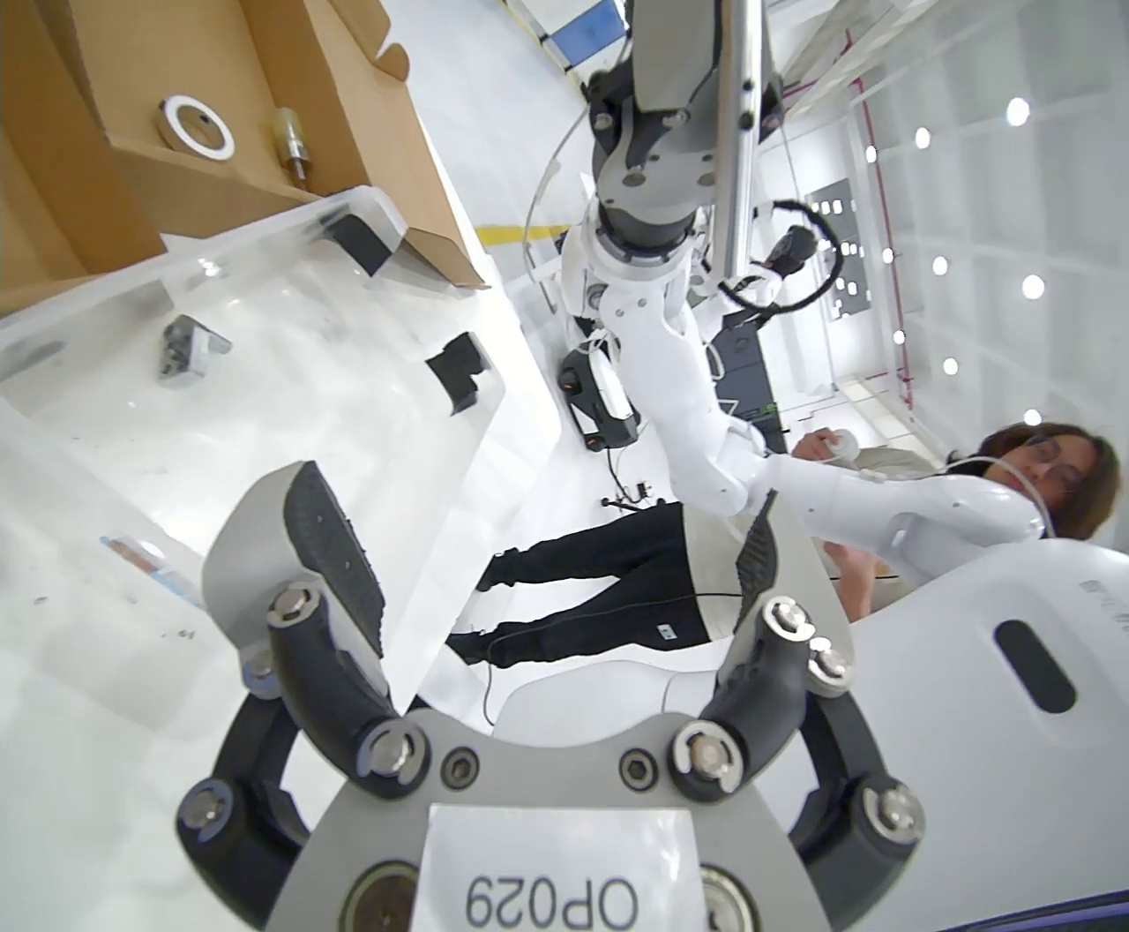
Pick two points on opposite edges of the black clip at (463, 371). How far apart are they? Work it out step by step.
True span ≈ 5.4 cm
Edge pixels: (440, 383), (489, 358)
Span in pixels = √((489 - 440)² + (383 - 358)²) = 55 px
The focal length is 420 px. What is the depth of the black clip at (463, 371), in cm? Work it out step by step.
Depth = focal length × true span / span in pixels = 420 × 5.4 / 55 = 41.2 cm
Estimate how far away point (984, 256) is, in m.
4.011
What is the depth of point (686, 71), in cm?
14.6
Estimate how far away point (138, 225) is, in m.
0.195
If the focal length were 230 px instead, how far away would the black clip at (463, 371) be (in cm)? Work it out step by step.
Depth = focal length × true span / span in pixels = 230 × 5.4 / 55 = 22.6 cm
